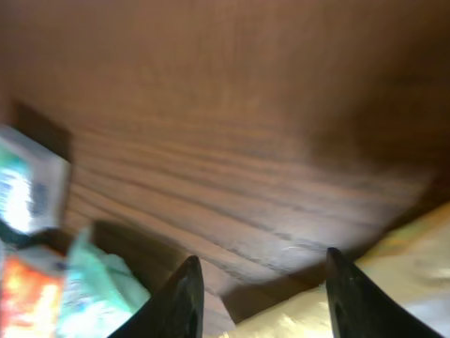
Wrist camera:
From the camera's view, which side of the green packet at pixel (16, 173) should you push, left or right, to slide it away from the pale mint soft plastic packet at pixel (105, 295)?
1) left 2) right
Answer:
2)
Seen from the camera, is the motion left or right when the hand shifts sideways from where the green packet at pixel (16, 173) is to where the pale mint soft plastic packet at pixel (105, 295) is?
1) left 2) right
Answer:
2)
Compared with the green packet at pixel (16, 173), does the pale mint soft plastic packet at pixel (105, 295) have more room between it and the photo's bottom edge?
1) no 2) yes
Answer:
1)
